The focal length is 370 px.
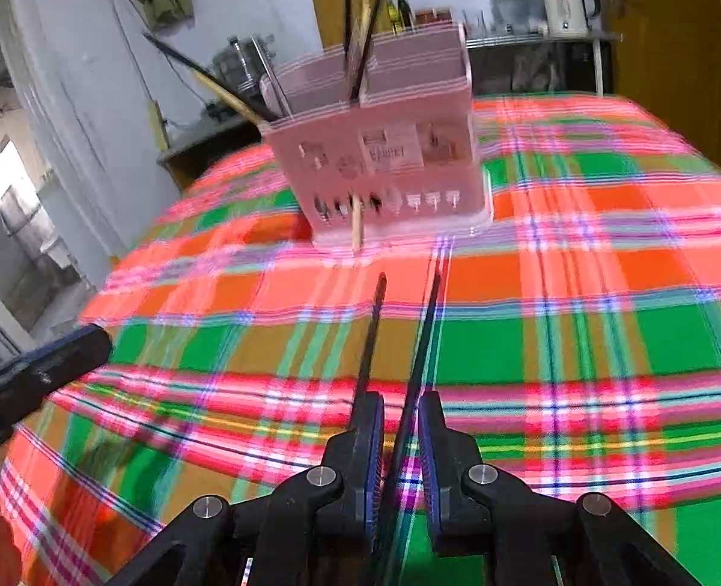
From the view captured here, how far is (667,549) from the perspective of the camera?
7.6cm

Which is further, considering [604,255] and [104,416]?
[104,416]

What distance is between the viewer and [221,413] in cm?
20.7

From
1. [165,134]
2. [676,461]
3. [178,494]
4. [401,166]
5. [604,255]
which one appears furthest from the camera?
[165,134]

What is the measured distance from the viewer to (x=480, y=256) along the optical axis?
0.757 feet

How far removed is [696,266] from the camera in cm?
15.5

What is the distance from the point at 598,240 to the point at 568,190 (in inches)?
2.59

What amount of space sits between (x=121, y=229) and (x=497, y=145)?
1405 mm

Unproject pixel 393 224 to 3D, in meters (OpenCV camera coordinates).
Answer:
(0.024, -0.051, 0.272)

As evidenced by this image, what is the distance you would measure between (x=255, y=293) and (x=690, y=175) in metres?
0.382

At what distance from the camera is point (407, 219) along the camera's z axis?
266mm

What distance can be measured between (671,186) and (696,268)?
104mm

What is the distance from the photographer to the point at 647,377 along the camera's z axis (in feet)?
0.429

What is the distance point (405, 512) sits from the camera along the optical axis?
0.135 metres

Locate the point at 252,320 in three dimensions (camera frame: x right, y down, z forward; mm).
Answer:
(-78, 19, 259)

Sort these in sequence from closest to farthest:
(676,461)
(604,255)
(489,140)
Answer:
(676,461)
(604,255)
(489,140)

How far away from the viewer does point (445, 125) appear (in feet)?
0.673

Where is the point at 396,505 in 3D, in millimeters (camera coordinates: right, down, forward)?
(13, 90, 138)

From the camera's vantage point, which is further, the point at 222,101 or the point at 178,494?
the point at 222,101

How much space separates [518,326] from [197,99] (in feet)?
6.328

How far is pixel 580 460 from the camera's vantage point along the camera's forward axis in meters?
0.121

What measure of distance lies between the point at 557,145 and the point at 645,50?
135.3cm

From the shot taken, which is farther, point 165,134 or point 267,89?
point 165,134
